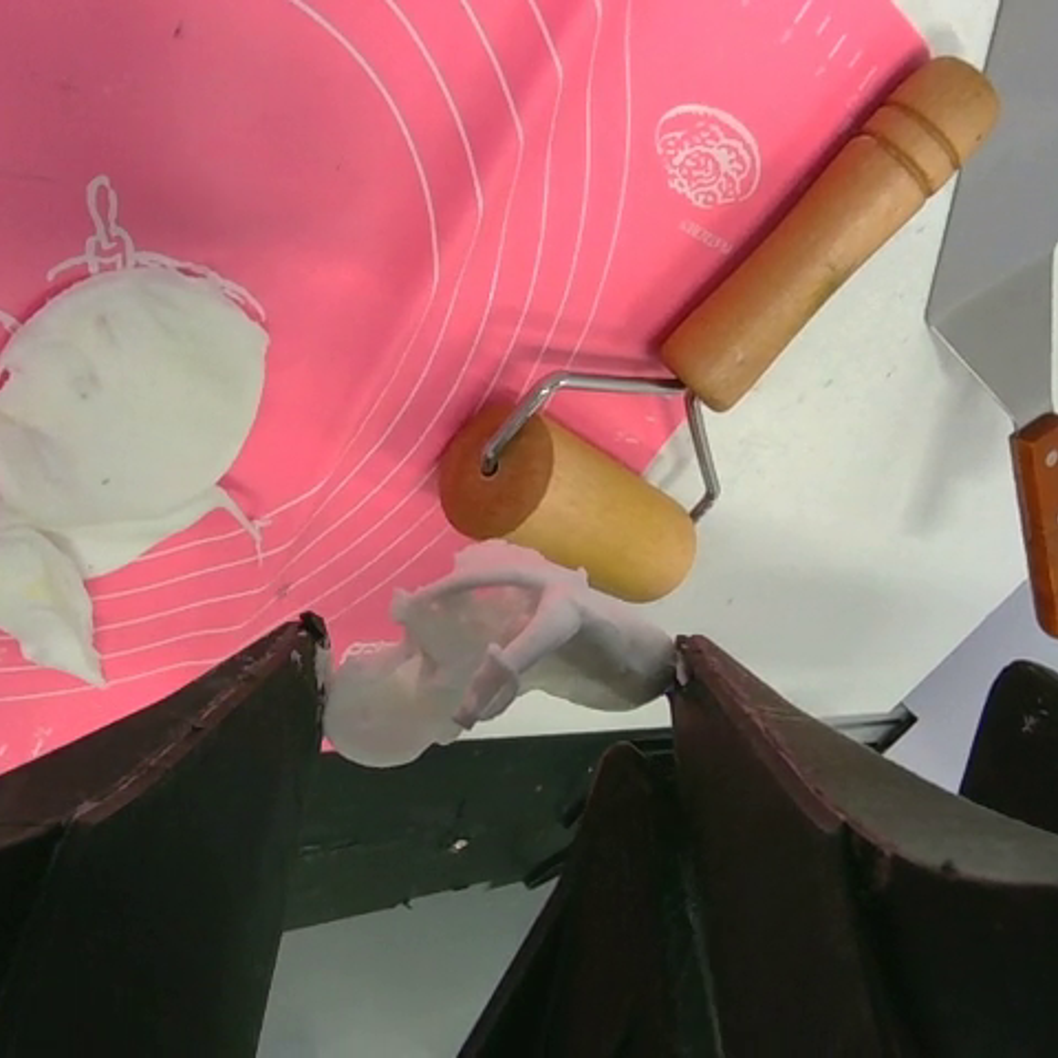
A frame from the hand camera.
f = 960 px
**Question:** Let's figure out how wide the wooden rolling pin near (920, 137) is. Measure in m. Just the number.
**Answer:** 0.025

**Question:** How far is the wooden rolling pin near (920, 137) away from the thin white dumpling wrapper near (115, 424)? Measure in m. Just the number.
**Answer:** 0.222

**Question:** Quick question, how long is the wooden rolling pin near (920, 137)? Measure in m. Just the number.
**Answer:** 0.115

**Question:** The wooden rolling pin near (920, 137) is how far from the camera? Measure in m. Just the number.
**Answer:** 0.260

